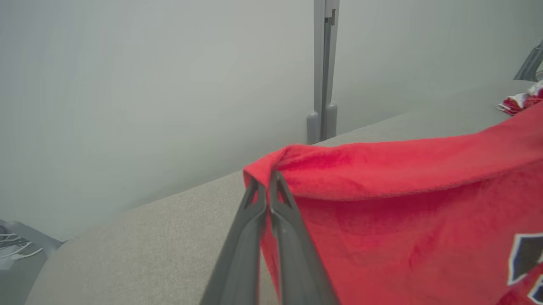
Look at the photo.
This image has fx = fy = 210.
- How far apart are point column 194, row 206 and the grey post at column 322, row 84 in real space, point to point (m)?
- ~0.477 meters
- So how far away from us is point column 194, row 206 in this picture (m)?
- ~0.342 meters
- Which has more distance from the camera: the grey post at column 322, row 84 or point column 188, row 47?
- the grey post at column 322, row 84
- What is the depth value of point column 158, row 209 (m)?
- ~0.349 meters
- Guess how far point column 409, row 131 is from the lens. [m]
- ~0.408 meters
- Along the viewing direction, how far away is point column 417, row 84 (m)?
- ~0.736 meters
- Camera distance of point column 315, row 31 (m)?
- ~0.500 meters
